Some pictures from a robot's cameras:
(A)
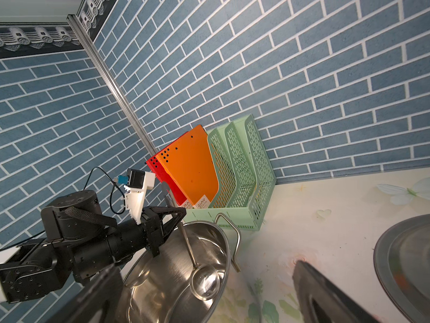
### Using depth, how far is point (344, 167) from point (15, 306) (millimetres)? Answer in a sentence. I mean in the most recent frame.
The straight-line distance between point (344, 167) and point (15, 306) is 1134 millimetres.

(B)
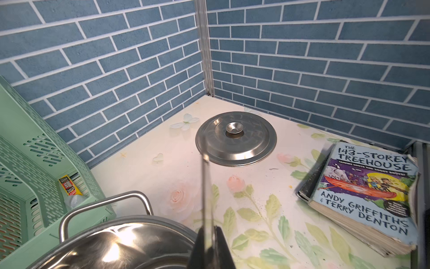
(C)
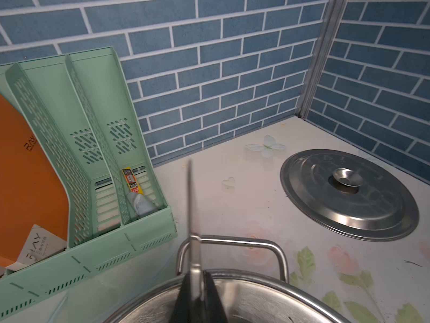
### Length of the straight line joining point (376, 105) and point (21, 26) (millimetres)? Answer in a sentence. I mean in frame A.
The distance separating point (376, 105) and point (21, 26) is roughly 1210 millimetres.

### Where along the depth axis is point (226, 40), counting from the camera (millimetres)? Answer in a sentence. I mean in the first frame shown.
Point (226, 40) has a depth from the camera of 587 millimetres.

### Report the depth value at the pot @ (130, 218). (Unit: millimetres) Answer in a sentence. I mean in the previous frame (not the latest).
The pot @ (130, 218) appears at a camera distance of 173 millimetres.

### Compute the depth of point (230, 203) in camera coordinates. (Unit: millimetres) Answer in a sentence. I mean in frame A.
The z-distance from the camera to point (230, 203) is 648 millimetres.

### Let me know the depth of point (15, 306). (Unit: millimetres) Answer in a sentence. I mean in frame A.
The scene depth at point (15, 306) is 517 millimetres.

